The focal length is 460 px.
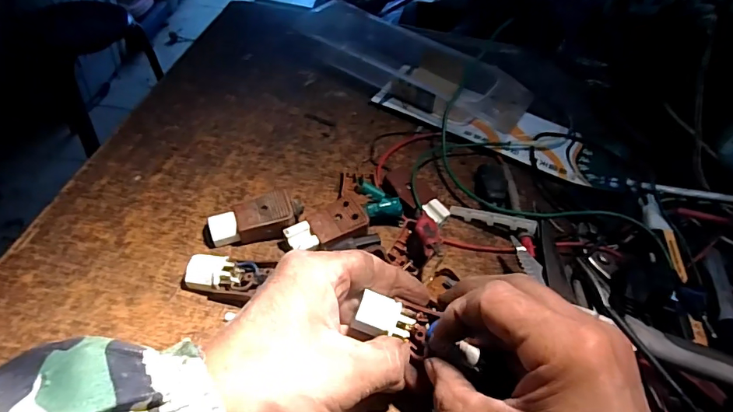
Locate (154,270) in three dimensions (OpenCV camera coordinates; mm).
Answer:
(-143, 44, 309)

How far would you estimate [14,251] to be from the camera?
0.996 feet

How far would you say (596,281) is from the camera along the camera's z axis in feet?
1.06

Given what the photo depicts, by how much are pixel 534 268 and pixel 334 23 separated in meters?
0.34

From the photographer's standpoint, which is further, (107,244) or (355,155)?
(355,155)

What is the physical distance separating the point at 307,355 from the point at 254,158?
23.0cm

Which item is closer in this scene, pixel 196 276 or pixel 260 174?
pixel 196 276

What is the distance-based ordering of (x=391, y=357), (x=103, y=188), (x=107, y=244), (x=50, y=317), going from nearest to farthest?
1. (x=391, y=357)
2. (x=50, y=317)
3. (x=107, y=244)
4. (x=103, y=188)

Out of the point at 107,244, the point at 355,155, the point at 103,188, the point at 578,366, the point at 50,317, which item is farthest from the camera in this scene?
the point at 355,155

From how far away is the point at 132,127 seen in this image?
39.3 centimetres

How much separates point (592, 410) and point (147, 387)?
0.17m

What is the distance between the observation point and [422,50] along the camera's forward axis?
1.633 feet

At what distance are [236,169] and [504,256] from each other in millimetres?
228

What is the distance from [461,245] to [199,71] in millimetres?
314

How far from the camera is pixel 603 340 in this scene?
0.18m

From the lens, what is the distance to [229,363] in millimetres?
195

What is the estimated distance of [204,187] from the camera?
0.36 m

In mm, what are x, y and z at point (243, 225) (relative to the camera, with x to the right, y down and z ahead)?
(-87, 14, 322)

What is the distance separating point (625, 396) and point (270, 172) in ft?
0.96

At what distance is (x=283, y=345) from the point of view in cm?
20.2

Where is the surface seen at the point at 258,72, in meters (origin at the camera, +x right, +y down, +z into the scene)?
(-0.113, -0.140, 0.476)

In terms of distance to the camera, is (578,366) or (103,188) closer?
(578,366)

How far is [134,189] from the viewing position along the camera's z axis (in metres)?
0.35
